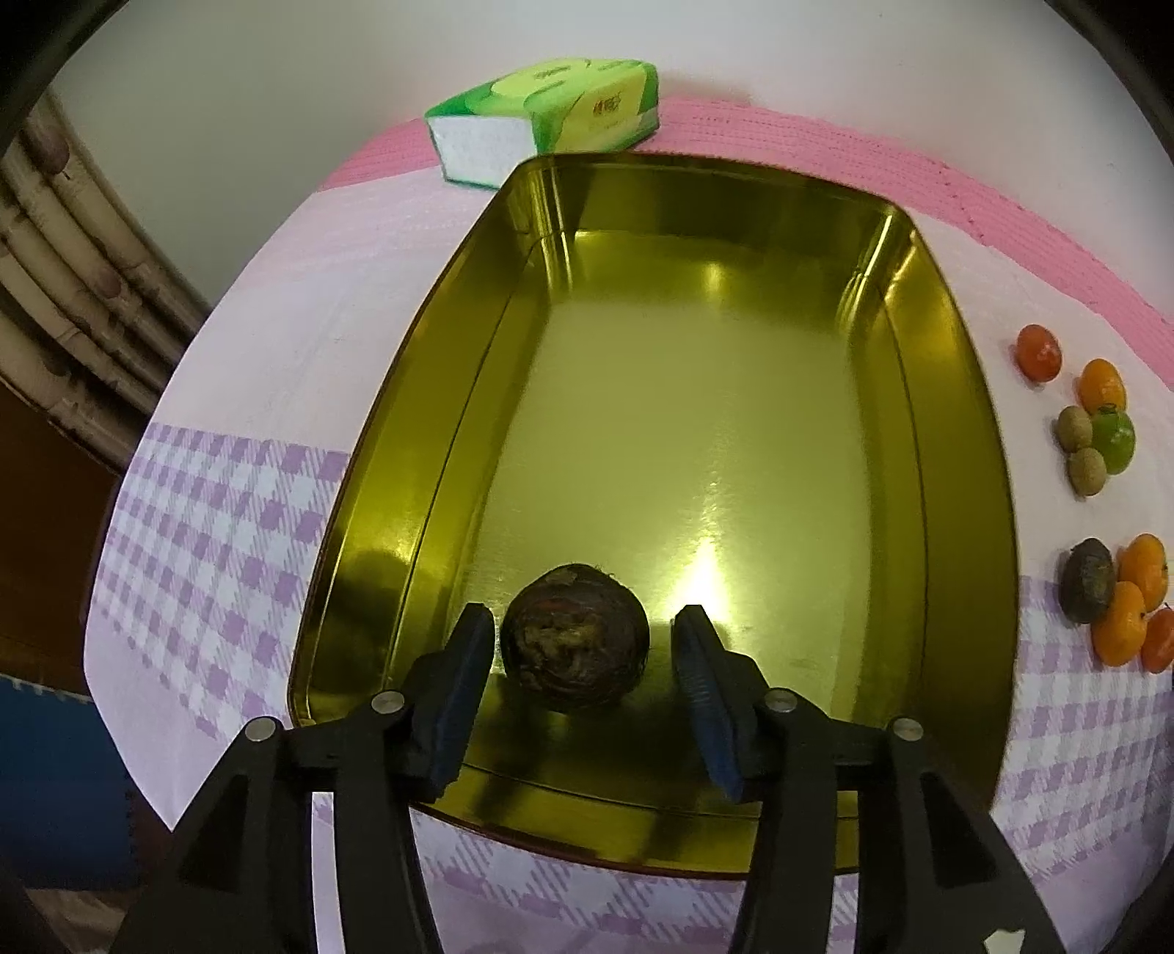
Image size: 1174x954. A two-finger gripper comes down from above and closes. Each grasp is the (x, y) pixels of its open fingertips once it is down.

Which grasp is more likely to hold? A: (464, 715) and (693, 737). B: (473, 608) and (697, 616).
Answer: B

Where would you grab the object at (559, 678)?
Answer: [[523, 735], [632, 552]]

